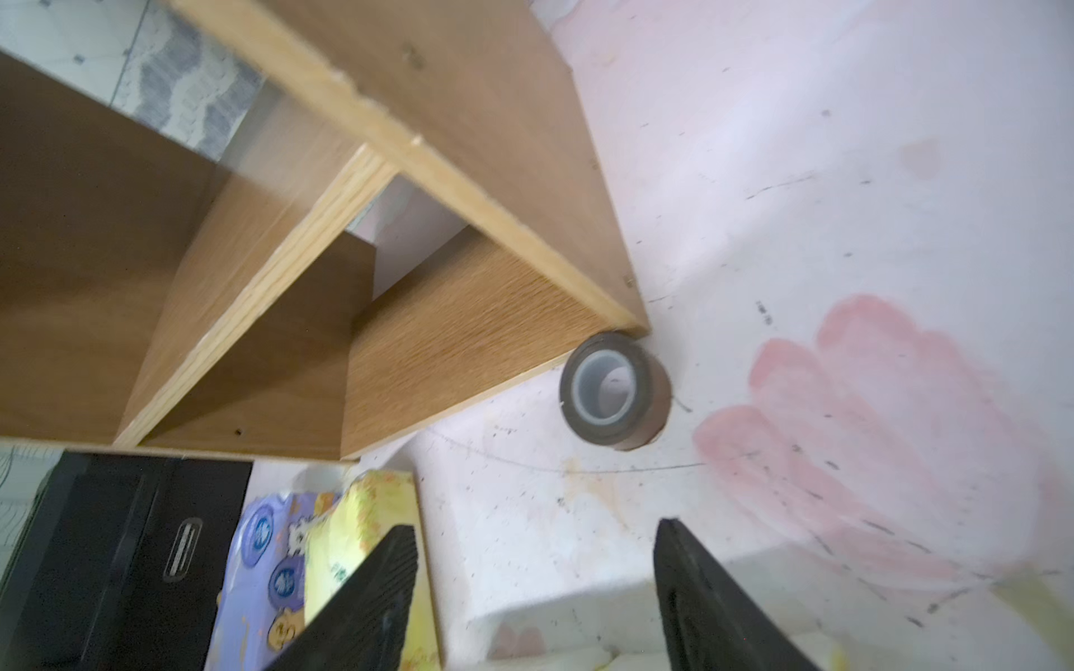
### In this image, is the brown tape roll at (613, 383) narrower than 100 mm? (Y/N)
Y

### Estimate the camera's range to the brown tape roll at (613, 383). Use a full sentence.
The range from the camera to the brown tape roll at (613, 383) is 8.7 in.

